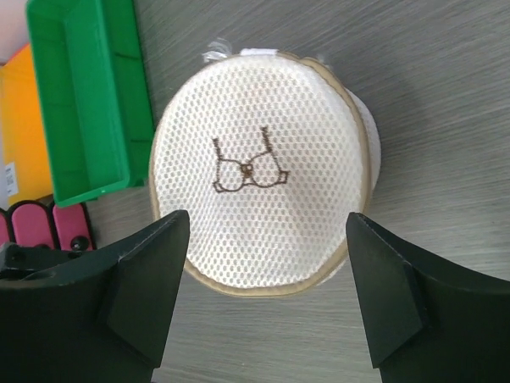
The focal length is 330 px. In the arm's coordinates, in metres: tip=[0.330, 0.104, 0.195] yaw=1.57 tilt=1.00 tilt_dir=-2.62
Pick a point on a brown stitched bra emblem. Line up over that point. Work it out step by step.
Brown stitched bra emblem: pixel (246, 169)
Going straight down, the gripper lands at: (327, 205)
Error right in the picture ≈ -0.055 m
Error up in the picture ≈ 0.020 m
Picture right, in the arm's axes = (cos(yaw), sin(yaw)) = (cos(1.57), sin(1.57)) = (0.001, 1.000)
Picture up, in the arm's axes = (-sin(yaw), cos(yaw)) = (-1.000, 0.001)
Move = error right * picture right + error up * picture up = -0.055 * (0.001, 1.000) + 0.020 * (-1.000, 0.001) = (-0.020, -0.055) m
Target = tip + move = (0.330, 0.104) + (-0.020, -0.055) = (0.310, 0.049) m
Distance to move = sqrt((-0.020)^2 + (-0.055)^2) = 0.059 m
Lined up already (within 0.02 m)? 0.059 >= 0.02, so no
